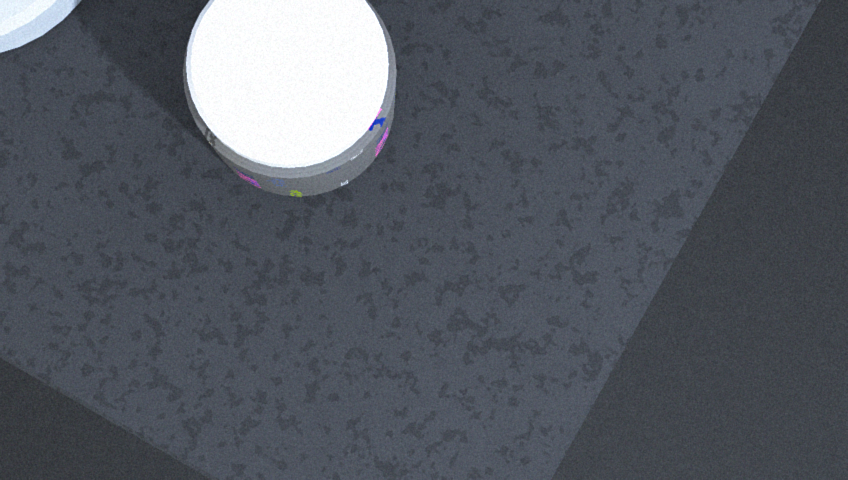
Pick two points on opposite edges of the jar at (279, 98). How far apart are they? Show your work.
True size ~ 7.7 cm
Opposite edges: (187, 98), (394, 98)
Apparent size = 394 - 187 = 207 px
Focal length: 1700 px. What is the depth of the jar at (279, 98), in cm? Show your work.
Distance = focal length * true size / apparent size = 1700 * 7.7 / 207 = 63.2 cm
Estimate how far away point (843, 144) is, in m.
1.38
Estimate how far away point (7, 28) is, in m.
0.68
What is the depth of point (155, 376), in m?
0.70
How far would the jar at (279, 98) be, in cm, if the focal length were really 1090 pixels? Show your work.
Distance = focal length * true size / apparent size = 1090 * 7.7 / 207 = 40.5 cm
